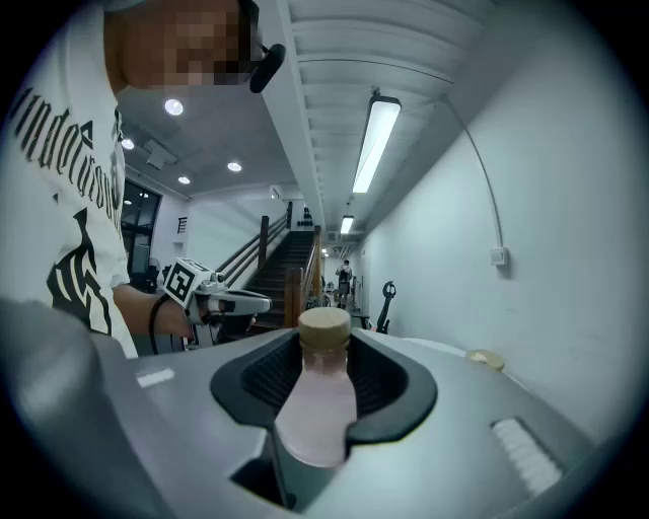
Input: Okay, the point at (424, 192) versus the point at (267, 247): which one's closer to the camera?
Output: The point at (424, 192)
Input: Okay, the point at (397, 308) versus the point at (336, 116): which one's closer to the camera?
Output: The point at (336, 116)
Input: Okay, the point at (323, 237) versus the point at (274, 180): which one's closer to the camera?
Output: The point at (323, 237)
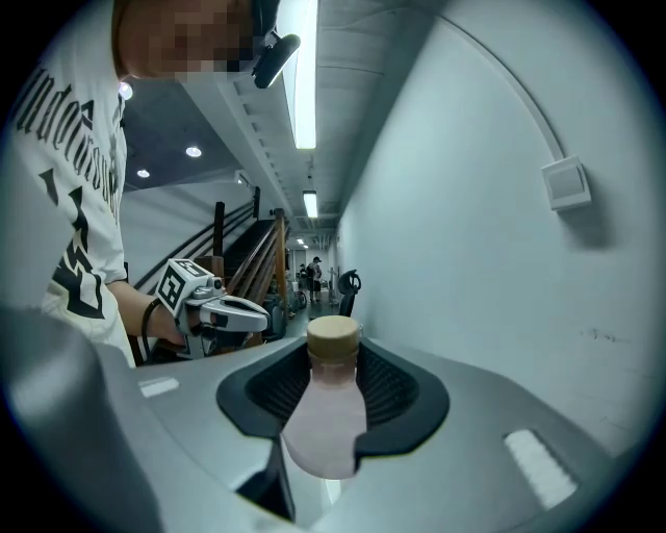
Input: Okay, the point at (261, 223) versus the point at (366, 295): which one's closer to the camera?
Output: The point at (366, 295)
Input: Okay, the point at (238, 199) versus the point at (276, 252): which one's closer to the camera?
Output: The point at (276, 252)
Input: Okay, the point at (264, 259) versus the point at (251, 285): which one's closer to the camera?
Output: The point at (251, 285)
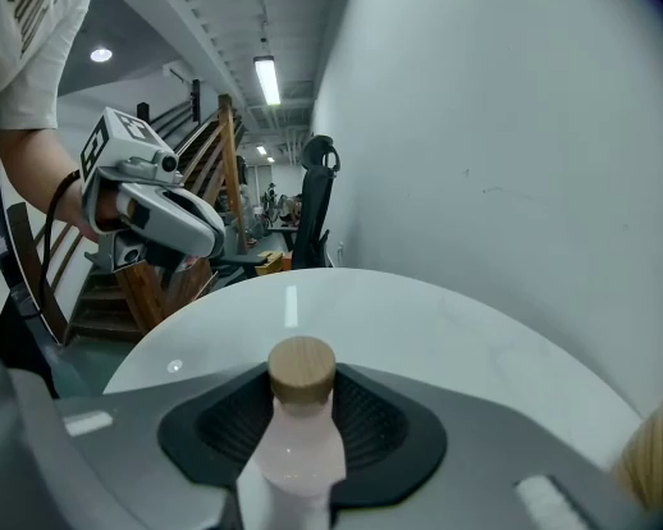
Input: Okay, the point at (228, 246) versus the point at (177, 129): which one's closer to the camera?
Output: The point at (228, 246)
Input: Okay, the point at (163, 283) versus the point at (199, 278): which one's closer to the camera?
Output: The point at (163, 283)
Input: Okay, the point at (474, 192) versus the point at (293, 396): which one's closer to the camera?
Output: The point at (293, 396)
